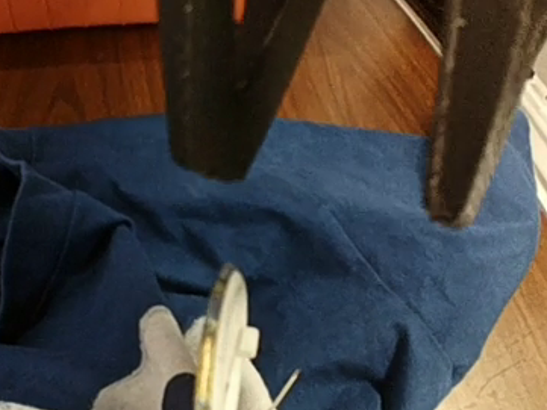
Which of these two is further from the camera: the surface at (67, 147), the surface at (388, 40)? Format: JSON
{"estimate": "surface at (388, 40)"}

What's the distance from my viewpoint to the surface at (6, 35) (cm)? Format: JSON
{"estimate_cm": 31.6}

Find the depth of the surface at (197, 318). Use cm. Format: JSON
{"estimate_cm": 19.5}

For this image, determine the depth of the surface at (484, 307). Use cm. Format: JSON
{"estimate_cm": 19.3}

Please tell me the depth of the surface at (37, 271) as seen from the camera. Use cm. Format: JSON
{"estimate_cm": 16.9}

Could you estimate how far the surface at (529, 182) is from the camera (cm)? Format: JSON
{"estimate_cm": 23.6}

